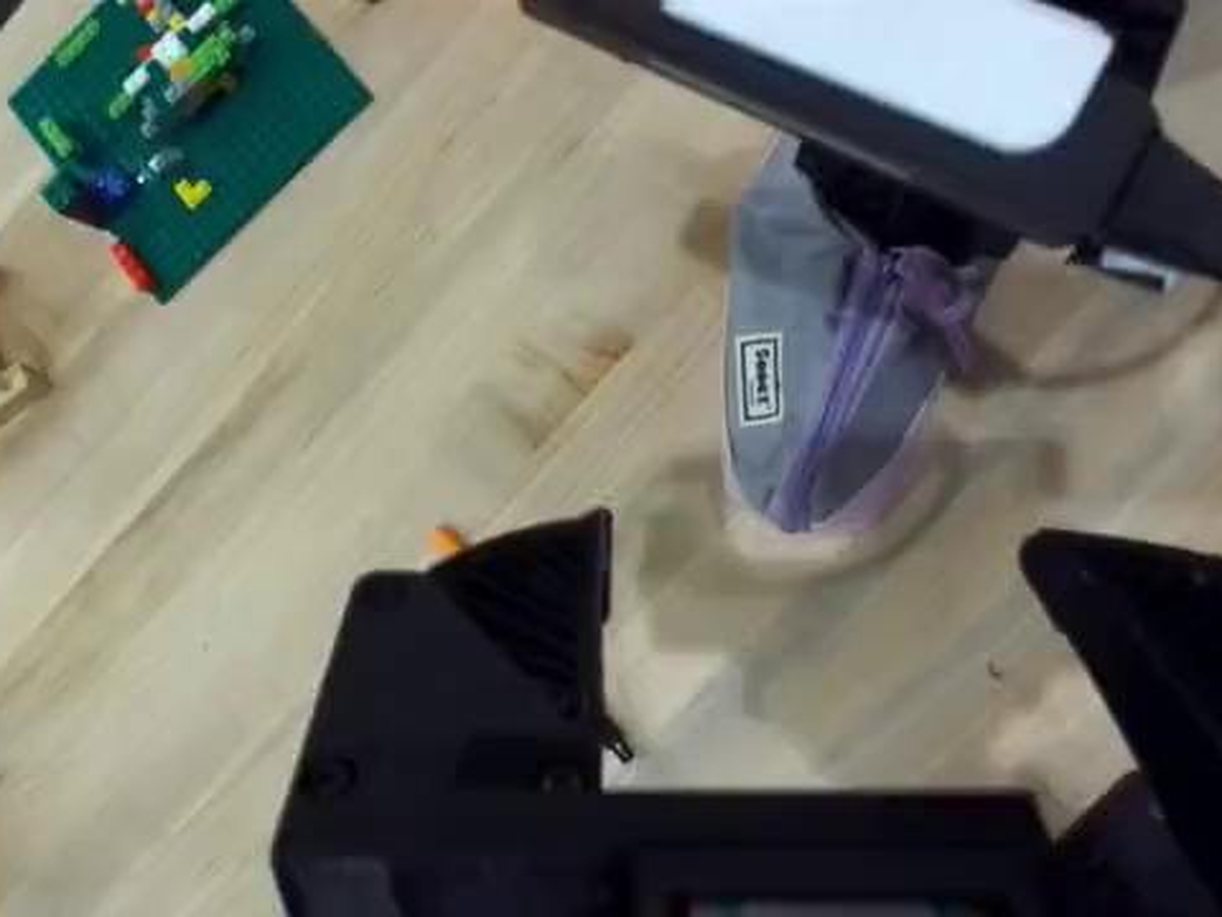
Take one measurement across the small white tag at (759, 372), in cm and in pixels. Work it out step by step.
Actual span ≈ 3.7 cm
Endpoints: (758, 334), (762, 423)
Span in the image = sqrt((762 - 758)^2 + (423 - 334)^2) = 89 px
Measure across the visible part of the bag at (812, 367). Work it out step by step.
Actual span ≈ 11.0 cm
Endpoints: (744, 501), (875, 245)
Span in the image = sqrt((875 - 744)^2 + (501 - 245)^2) = 288 px
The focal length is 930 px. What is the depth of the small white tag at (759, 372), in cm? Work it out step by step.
Depth = focal length * actual span / span in the image = 930 * 3.7 / 89 = 38.7 cm
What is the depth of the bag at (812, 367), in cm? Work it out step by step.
Depth = focal length * actual span / span in the image = 930 * 11.0 / 288 = 35.5 cm
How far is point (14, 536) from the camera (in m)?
0.519
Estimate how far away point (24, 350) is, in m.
0.525
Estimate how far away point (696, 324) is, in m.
0.447
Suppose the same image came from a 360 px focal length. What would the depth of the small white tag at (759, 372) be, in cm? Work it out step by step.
Depth = focal length * actual span / span in the image = 360 * 3.7 / 89 = 15.0 cm
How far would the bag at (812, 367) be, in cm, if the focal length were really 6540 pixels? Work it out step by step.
Depth = focal length * actual span / span in the image = 6540 * 11.0 / 288 = 249.8 cm
